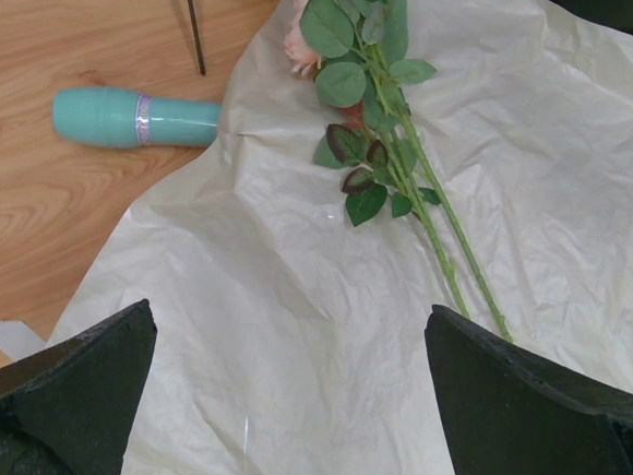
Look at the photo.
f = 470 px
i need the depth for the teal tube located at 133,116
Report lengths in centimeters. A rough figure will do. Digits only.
34
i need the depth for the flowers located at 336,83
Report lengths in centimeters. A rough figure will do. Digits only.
33
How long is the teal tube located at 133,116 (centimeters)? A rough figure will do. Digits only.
12
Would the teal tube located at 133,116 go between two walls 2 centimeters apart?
no
